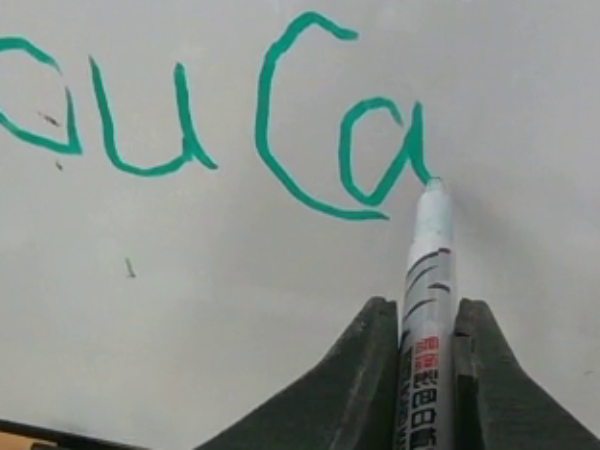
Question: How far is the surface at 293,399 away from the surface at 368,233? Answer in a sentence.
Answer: The surface at 293,399 and the surface at 368,233 sit about 4.8in from each other.

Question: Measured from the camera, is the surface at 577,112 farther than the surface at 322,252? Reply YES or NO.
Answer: NO

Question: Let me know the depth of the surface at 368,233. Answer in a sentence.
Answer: The surface at 368,233 is at a depth of 8.6in.

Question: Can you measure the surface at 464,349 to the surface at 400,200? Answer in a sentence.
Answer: The surface at 464,349 and the surface at 400,200 are 3.9in apart.

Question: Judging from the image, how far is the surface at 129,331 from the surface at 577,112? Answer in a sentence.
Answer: The 3D distance between the surface at 129,331 and the surface at 577,112 comes to 6.1in.

